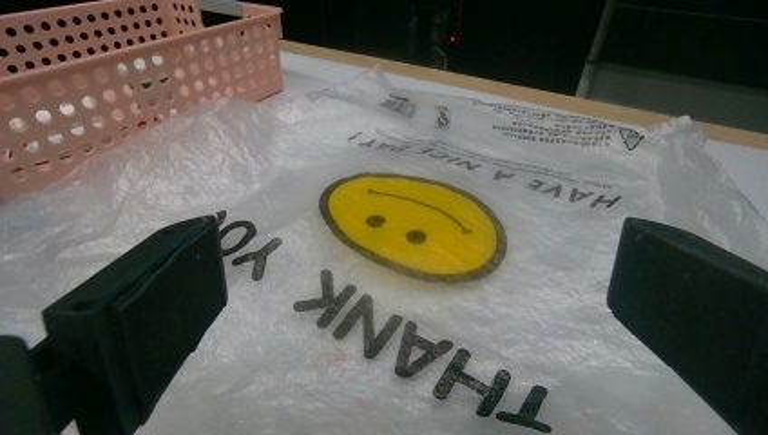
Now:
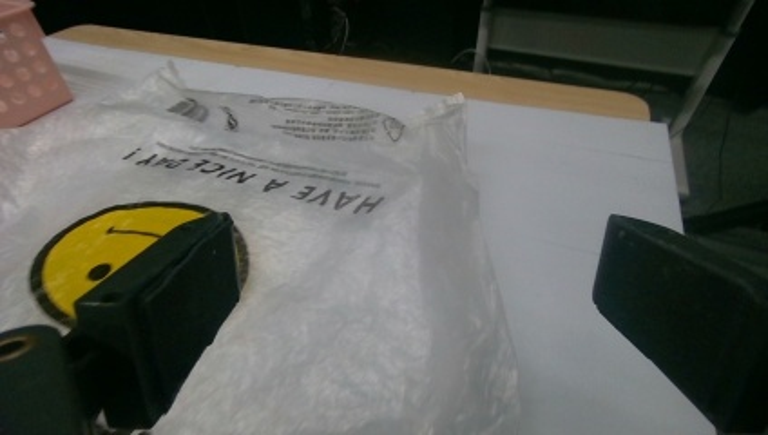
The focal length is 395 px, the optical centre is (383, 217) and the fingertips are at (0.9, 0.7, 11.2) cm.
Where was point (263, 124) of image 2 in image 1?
[482, 124]
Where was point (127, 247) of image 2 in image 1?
[390, 206]
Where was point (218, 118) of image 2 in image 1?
[427, 116]
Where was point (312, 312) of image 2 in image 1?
[579, 279]
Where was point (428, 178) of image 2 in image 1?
[670, 184]
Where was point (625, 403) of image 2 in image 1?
out of view
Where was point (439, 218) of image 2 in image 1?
[686, 220]
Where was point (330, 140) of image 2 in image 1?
[559, 143]
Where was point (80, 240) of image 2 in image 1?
[349, 194]
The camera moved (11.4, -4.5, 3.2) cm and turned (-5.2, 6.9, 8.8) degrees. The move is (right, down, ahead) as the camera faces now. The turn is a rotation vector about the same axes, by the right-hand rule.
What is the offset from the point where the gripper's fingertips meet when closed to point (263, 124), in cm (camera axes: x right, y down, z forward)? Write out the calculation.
Same point in image 1: (482, 124)
Lens distortion: small
Without the rotation = (482, 124) rotated by (5.2, -6.9, -8.8) degrees = (417, 77)
Parallax in x = 417 − 263 = 154 px
Pixels from centre = 417 − 383 = 34 px
Depth = (focal length × move right − pixels from centre × move ahead) / parallax = (395 × 11.4 − 34 × 3.2) / 154 = (4503 − 108.8) / 154 = 4394.2 / 154 = 28.5 cm
Right of the camera = (x − centre x) × depth / focal length = (263 − 383) × 28.5 / 395 = -8.7 cm
Down from the camera = (y − centre y) × depth / focal length = (124 − 217) × 28.5 / 395 = -6.7 cm
From the fingertips = (right, down, depth) − fingertips = (-8.7, -6.7, 28.5) − (0.9, 0.7, 11.2) = (-9.6, -7.4, 17.3) cm
Between the fingers? no
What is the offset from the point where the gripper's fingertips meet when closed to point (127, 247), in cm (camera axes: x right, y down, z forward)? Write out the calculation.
Same point in image 1: (390, 206)
Lens distortion: small
Without the rotation = (390, 206) rotated by (5.2, -6.9, -8.8) degrees = (338, 173)
Parallax in x = 338 − 127 = 211 px
Pixels from centre = 338 − 383 = -45 px
Depth = (focal length × move right − pixels from centre × move ahead) / parallax = (395 × 11.4 − (-45) × 3.2) / 211 = (4503 − (-144)) / 211 = 4647 / 211 = 22.0 cm
Right of the camera = (x − centre x) × depth / focal length = (127 − 383) × 22.0 / 395 = -14.3 cm
Down from the camera = (y − centre y) × depth / focal length = (247 − 217) × 22.0 / 395 = 1.7 cm
From the fingertips = (right, down, depth) − fingertips = (-14.3, 1.7, 22.0) − (0.9, 0.7, 11.2) = (-15.2, 1.0, 10.8) cm
Between the fingers? no
